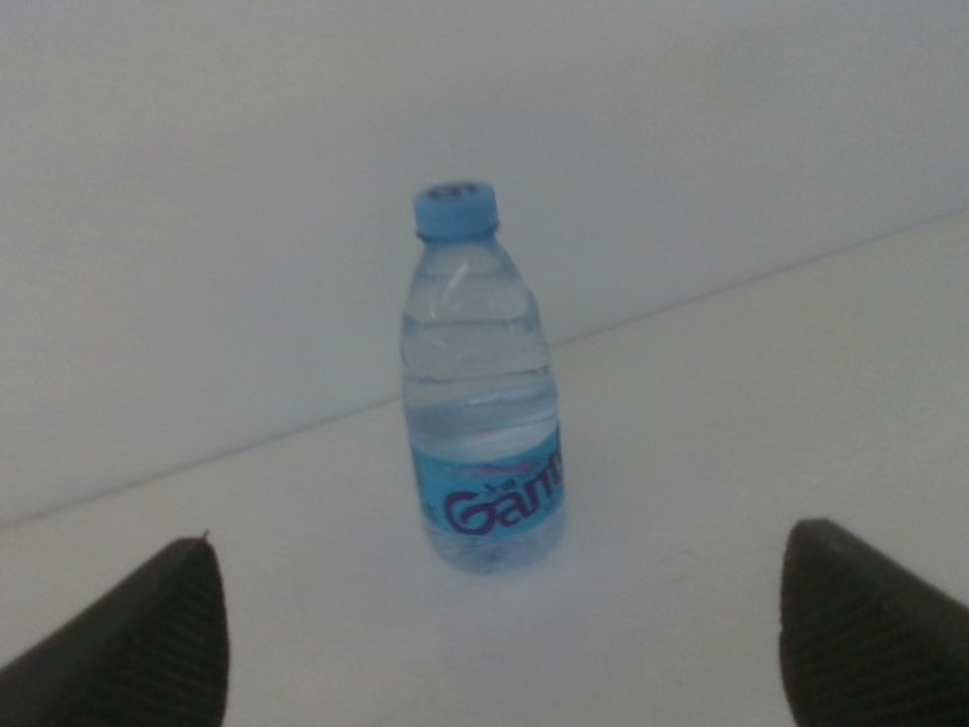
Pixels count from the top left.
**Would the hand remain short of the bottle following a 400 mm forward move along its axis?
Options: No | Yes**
No

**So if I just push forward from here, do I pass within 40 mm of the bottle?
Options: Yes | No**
No

